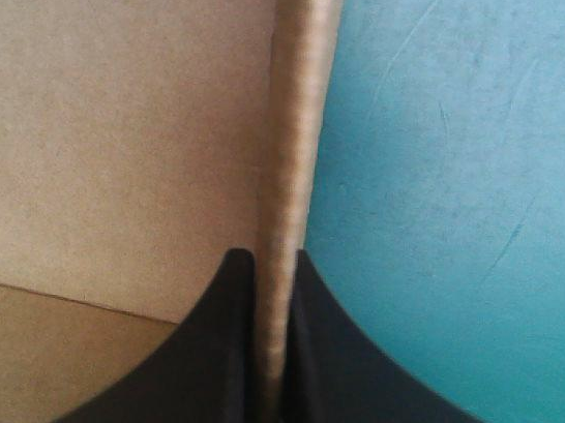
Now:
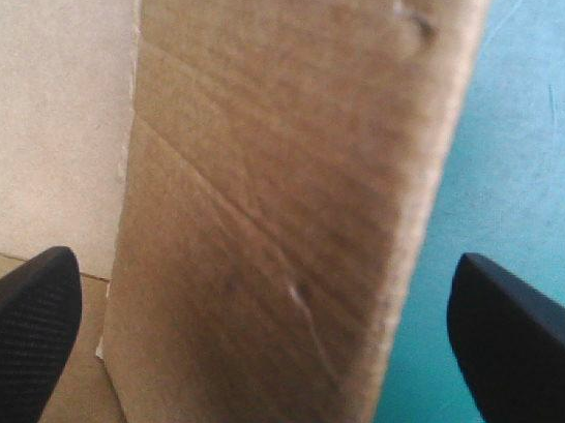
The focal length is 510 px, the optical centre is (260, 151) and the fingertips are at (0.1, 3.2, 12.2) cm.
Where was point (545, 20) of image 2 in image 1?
[430, 51]
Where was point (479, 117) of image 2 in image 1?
[388, 131]
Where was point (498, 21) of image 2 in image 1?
[393, 53]
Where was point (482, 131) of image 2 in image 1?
[392, 142]
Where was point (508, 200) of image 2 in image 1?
[420, 198]
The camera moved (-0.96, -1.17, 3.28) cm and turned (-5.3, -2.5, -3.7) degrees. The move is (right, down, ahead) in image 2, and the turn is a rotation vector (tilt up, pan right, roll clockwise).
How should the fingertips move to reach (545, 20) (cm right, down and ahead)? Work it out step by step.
Match in image 1: (430, 51)
Lens distortion: small
Corrected for the turn = (430, 51) rotated by (5.3, 2.5, 3.7) degrees = (467, 11)
Parallax in x = 467 - 545 = -78 px
Pixels from centre = 467 - 260 = 207 px
Depth = (focal length * move right - pixels from centre * move ahead) / parallax = (510 * (-0.96) - 207 * 3.28) / (-78) = (-489.6 - 678.96) / (-78) = -1168.56 / (-78) = 15.0 cm
Right of the camera = (x - centre x) * depth / focal length = (545 - 260) * 15.0 / 510 = 8.4 cm
Down from the camera = (y - centre y) * depth / focal length = (20 - 151) * 15.0 / 510 = -3.9 cm
Offset = (right, down, depth) - fingertips = (8.4, -3.9, 15.0) - (0.1, 3.2, 12.2) = (8.3, -7.1, 2.8) cm
Between the fingers? no
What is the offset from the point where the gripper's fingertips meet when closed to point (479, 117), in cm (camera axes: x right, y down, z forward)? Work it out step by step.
Match in image 1: (388, 131)
Lens distortion: small
Corrected for the turn = (388, 131) rotated by (5.3, 2.5, 3.7) degrees = (416, 92)
Parallax in x = 416 - 479 = -63 px
Pixels from centre = 416 - 260 = 156 px
Depth = (focal length * move right - pixels from centre * move ahead) / parallax = (510 * (-0.96) - 156 * 3.28) / (-63) = (-489.6 - 511.68) / (-63) = -1001.28 / (-63) = 15.9 cm
Right of the camera = (x - centre x) * depth / focal length = (479 - 260) * 15.9 / 510 = 6.8 cm
Down from the camera = (y - centre y) * depth / focal length = (117 - 151) * 15.9 / 510 = -1.1 cm
Offset = (right, down, depth) - fingertips = (6.8, -1.1, 15.9) - (0.1, 3.2, 12.2) = (6.7, -4.3, 3.7) cm
Between the fingers? no
